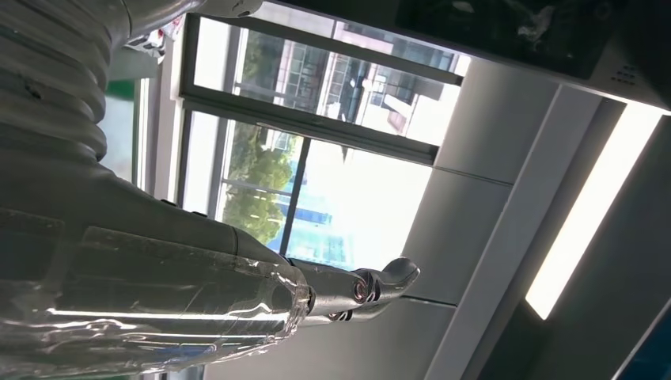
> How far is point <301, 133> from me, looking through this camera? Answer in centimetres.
285.1 cm, roughly.
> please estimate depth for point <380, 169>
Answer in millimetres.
I'd estimate 2946 mm.
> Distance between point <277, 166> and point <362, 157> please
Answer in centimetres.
My estimate is 71.9 cm.
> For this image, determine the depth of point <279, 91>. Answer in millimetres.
2782 mm.
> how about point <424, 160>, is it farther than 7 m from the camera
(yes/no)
no
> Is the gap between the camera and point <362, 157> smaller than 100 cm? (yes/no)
no
